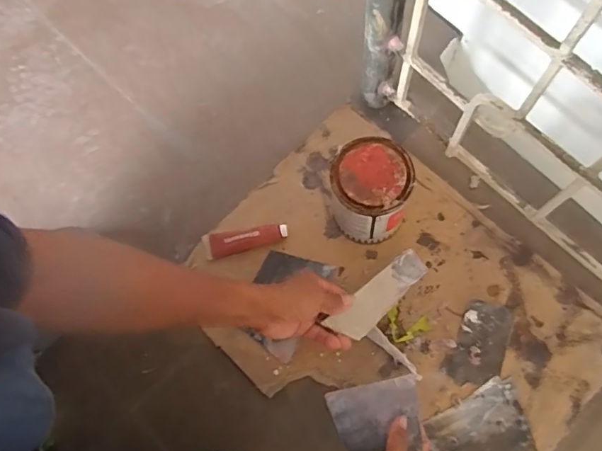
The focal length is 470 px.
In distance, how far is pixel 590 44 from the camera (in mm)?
593

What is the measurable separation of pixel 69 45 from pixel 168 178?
1.008ft

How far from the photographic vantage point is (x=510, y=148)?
2.354 feet

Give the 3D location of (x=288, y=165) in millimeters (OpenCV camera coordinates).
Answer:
(-16, -91, 734)

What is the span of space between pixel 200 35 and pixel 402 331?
584 mm

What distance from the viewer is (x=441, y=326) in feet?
2.067

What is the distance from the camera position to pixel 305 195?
722mm

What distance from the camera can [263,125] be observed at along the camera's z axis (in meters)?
0.755

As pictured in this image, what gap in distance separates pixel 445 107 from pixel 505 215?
199mm

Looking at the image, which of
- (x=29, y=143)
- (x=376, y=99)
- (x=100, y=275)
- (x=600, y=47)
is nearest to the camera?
(x=100, y=275)

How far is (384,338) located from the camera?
2.068 feet

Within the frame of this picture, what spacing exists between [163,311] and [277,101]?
42.3cm

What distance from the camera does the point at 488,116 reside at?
1.861 feet

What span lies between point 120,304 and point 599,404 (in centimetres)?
63.2

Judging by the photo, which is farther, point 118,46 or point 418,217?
point 118,46

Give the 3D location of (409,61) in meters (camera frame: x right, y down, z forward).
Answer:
(0.139, -0.208, 0.598)

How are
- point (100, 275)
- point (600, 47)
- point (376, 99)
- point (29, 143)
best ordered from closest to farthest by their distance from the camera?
point (100, 275) → point (600, 47) → point (376, 99) → point (29, 143)

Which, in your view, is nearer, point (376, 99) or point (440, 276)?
point (440, 276)

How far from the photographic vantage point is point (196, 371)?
68.1cm

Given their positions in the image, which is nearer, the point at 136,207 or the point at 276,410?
the point at 276,410

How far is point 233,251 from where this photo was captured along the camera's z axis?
2.270 feet

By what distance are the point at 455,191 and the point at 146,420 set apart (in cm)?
54.3

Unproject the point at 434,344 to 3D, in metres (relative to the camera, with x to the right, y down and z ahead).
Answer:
(0.183, 0.163, 0.624)
